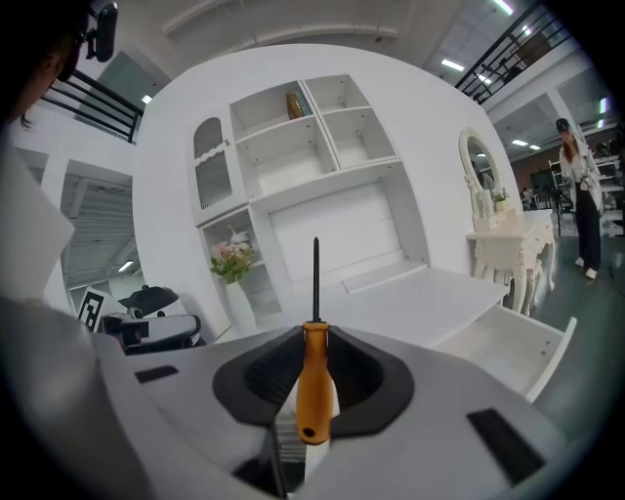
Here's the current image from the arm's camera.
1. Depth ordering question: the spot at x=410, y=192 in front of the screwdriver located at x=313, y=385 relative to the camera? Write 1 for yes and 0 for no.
0
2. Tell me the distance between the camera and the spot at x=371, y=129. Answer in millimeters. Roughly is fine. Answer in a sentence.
The spot at x=371, y=129 appears at a camera distance of 622 mm.
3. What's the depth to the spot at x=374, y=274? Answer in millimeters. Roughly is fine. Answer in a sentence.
Seen from the camera, the spot at x=374, y=274 lies at a depth of 739 mm.
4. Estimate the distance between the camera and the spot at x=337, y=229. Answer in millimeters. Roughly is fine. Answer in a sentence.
From the viewpoint of this photo, the spot at x=337, y=229 is 831 mm away.
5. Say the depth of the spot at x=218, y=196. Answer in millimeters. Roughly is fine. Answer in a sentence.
Looking through the camera, the spot at x=218, y=196 is about 579 mm away.
